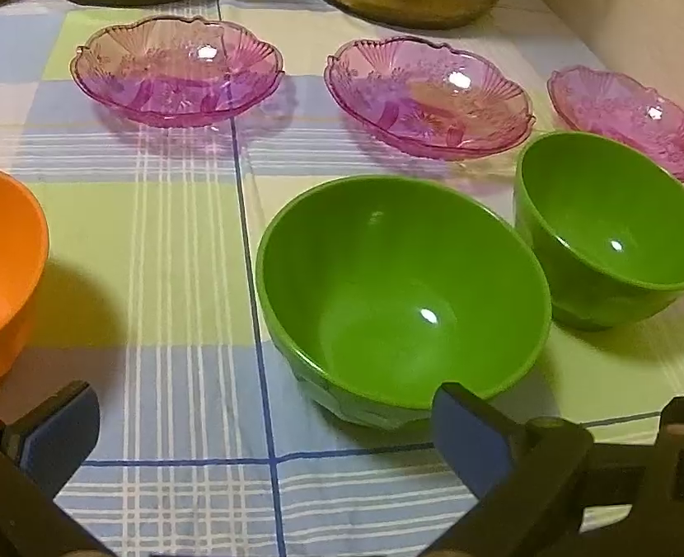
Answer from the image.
range pixel (x=185, y=440) to pixel (x=599, y=223) (mm) = 330
sensor-to-pixel (x=313, y=380) distance (mm) = 270
camera range to pixel (x=288, y=146) (mm) = 489
depth to pixel (x=346, y=343) (mm) = 355
pixel (x=185, y=440) depth (mm) = 313
pixel (x=599, y=223) camera depth (mm) = 438
